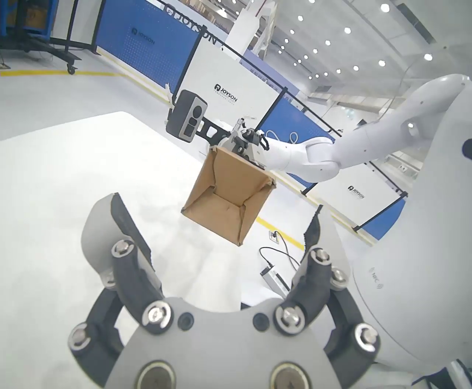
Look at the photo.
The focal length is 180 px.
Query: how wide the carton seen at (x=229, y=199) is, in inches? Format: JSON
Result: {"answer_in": 3.0}
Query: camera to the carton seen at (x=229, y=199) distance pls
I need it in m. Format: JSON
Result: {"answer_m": 0.210}
